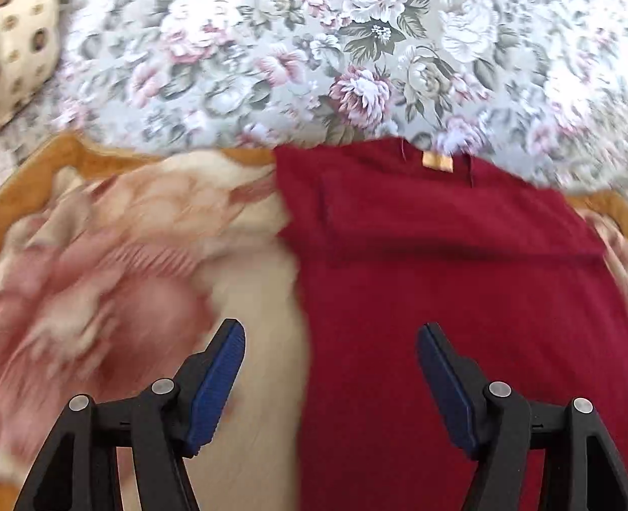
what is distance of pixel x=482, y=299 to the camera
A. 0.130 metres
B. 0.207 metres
B.
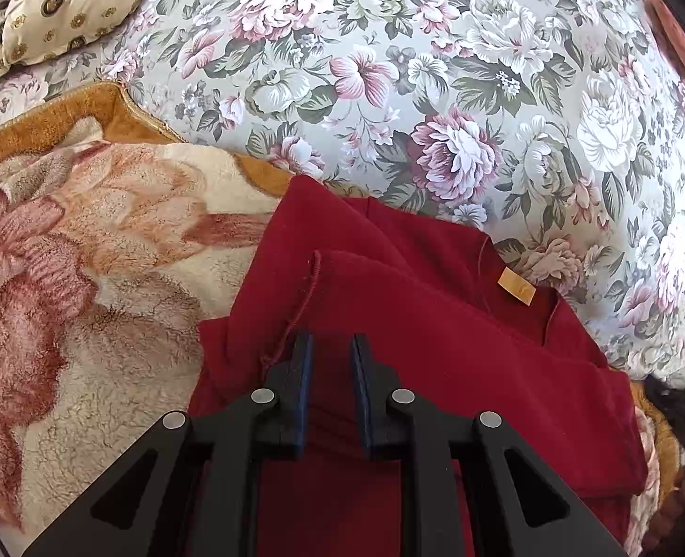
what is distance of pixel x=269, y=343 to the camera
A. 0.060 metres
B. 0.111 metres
B.
